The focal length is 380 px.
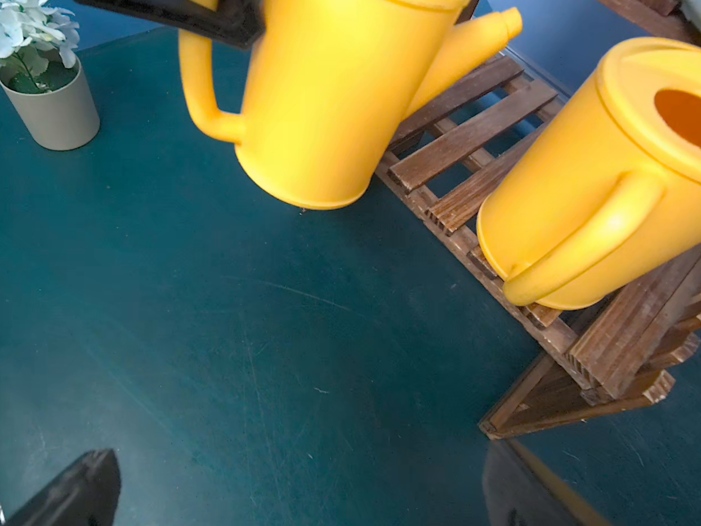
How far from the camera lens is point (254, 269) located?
0.40 m

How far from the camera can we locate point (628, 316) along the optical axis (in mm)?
300

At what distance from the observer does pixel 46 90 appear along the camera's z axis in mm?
365

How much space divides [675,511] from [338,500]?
1.025ft

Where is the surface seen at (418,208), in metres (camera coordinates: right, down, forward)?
(0.049, -0.040, 0.310)

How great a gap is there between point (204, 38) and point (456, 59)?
139mm

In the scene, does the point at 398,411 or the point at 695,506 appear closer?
the point at 398,411

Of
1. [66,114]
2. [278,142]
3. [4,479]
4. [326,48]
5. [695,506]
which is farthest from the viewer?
[695,506]

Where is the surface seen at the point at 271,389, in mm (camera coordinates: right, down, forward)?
(-77, 111, 351)

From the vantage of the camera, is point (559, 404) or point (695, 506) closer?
point (559, 404)

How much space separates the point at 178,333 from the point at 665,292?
39.6 cm

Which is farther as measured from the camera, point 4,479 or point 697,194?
point 4,479

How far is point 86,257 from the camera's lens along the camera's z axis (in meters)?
0.35

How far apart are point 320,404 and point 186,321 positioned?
151 mm

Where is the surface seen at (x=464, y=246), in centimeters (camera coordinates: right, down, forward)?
(8.1, -1.2, 30.1)

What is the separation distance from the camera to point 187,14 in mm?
147

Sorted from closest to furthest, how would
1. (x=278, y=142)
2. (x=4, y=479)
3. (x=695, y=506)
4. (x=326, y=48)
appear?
(x=326, y=48)
(x=278, y=142)
(x=4, y=479)
(x=695, y=506)

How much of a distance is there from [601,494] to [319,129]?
405 millimetres

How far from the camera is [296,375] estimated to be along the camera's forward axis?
0.36 meters

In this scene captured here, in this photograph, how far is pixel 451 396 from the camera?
398 millimetres

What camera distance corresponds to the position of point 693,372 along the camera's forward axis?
0.49 m

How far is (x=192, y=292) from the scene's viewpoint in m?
0.37

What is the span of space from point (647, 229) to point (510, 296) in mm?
67
